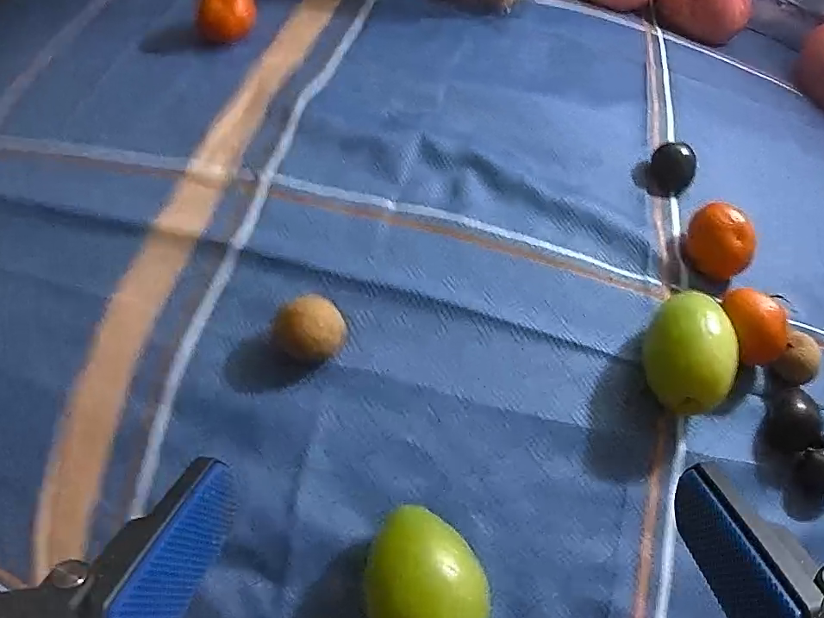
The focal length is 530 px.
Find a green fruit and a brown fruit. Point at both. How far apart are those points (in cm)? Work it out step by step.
Green fruit: pixel (424, 581), depth ≈ 13.6 cm
Brown fruit: pixel (309, 327), depth ≈ 18.3 cm
Gap in the image plane ≈ 8.2 cm
Depth gap = 18.3 − 13.6 = 4.7 cm
Straight-line distance = √(gap in the image plane² + depth gap²) = √(8.2² + 4.7²) = 9.5 cm
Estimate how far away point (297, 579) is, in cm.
15.9
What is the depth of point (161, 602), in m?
0.070
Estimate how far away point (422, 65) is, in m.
0.283
